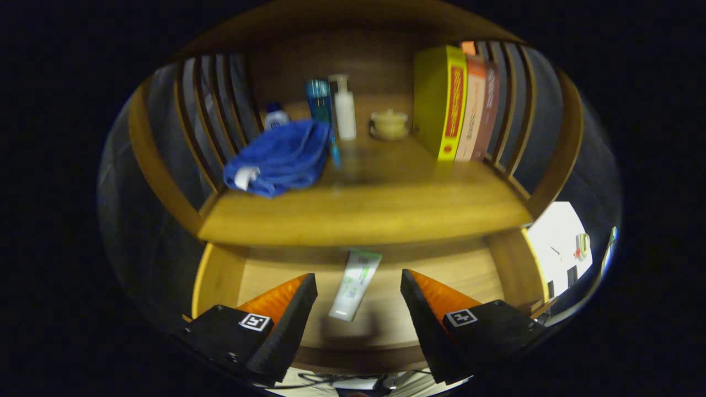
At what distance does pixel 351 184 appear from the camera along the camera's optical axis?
280 mm

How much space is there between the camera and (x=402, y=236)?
201mm

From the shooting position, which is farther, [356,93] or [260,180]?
[356,93]

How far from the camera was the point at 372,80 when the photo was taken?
1.142 ft

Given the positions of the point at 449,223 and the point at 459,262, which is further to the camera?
the point at 459,262

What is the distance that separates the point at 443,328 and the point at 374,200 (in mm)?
202

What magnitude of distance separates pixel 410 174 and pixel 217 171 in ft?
1.21

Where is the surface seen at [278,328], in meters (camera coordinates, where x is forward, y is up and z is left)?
(0.064, -0.071, 0.040)

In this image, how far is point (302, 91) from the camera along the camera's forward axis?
0.37 meters

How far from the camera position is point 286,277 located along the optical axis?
26.9 centimetres

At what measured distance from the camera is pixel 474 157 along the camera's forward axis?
32.2 cm

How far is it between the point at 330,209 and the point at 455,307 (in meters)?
0.20

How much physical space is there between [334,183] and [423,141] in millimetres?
261

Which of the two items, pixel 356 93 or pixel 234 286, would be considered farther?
pixel 356 93

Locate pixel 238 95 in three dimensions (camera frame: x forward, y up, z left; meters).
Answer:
(0.276, 0.304, 0.285)

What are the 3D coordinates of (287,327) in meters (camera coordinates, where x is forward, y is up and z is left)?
(0.068, -0.073, 0.037)

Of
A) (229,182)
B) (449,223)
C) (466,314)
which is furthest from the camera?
(229,182)

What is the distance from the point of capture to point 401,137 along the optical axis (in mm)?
399

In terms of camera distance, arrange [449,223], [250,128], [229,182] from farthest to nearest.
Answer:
1. [250,128]
2. [229,182]
3. [449,223]

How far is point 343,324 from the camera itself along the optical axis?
8.55 inches

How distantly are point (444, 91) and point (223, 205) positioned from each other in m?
0.46

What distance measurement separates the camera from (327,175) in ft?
1.00

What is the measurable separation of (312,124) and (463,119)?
28.9 centimetres
